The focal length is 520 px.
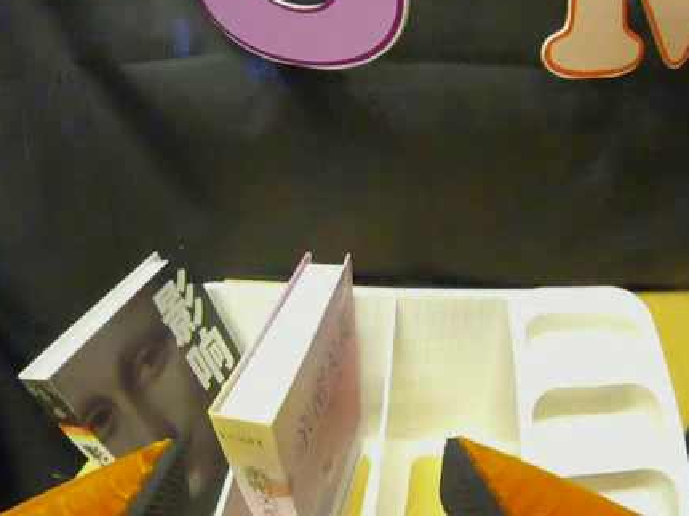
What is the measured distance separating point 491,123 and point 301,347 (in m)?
0.356

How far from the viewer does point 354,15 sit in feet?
1.388

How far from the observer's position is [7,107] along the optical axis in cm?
45.3

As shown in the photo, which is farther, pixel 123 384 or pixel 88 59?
pixel 88 59

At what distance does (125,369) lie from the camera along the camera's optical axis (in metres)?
0.273

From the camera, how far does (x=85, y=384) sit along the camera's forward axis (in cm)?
23.8

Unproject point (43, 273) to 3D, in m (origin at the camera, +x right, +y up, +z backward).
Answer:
(-0.379, -0.028, -0.569)

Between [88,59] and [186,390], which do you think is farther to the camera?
[88,59]

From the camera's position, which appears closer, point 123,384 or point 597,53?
point 123,384

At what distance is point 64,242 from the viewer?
561 mm

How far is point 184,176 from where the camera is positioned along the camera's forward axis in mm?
581

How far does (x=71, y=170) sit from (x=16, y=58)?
164 mm

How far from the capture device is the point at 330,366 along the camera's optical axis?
295 millimetres

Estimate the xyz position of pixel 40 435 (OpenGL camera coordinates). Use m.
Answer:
(-0.447, -0.309, -0.626)

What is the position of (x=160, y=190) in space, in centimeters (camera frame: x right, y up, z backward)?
(-22.3, 9.1, -58.7)

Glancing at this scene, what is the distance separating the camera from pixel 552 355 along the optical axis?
0.304 m

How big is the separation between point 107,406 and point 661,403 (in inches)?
12.58

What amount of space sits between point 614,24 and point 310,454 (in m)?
0.477

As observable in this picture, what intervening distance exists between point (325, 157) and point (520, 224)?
0.241 m

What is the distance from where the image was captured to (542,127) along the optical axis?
48.1cm

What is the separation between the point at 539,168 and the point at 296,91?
0.274 metres
